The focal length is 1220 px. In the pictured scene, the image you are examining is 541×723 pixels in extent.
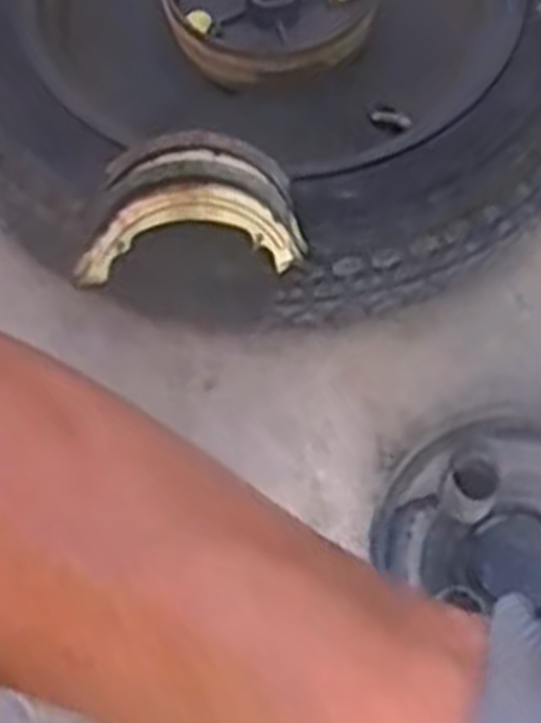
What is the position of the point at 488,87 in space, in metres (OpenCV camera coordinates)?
(0.130, -0.163, 0.711)

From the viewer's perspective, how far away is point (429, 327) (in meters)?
0.719

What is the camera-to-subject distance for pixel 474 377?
2.304 ft

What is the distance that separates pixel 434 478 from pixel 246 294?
13.7cm

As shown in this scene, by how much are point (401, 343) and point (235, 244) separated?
135 mm

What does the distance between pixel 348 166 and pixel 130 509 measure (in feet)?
1.483

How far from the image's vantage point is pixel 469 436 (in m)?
0.648

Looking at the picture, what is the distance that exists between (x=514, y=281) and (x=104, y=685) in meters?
0.515

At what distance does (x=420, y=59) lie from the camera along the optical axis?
0.755 metres

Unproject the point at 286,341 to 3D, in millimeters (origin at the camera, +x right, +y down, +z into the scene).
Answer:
(9, -12, 720)

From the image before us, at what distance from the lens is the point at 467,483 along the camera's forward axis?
2.110 feet

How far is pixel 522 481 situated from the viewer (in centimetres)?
64.3

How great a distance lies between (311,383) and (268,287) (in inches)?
3.21

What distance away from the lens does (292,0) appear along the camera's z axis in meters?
0.777

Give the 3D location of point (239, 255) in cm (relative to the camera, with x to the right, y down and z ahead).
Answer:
(-1.6, -5.6, 63.3)

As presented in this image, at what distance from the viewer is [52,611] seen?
0.874 feet

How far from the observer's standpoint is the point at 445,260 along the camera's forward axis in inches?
26.39
